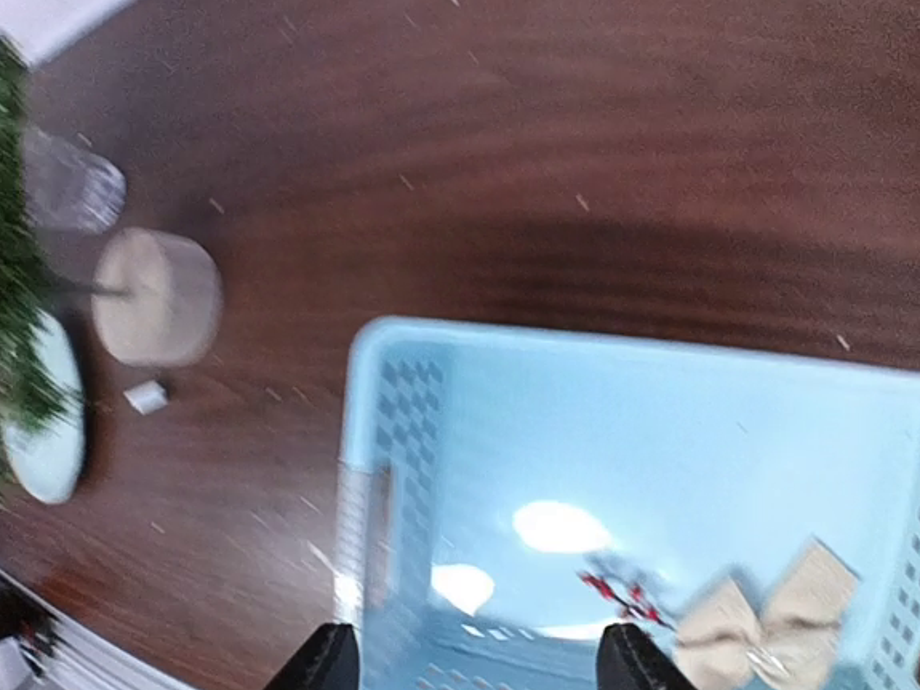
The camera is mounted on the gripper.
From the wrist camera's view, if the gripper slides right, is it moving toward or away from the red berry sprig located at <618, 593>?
toward

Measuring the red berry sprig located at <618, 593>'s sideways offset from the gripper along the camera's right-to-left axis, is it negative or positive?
negative

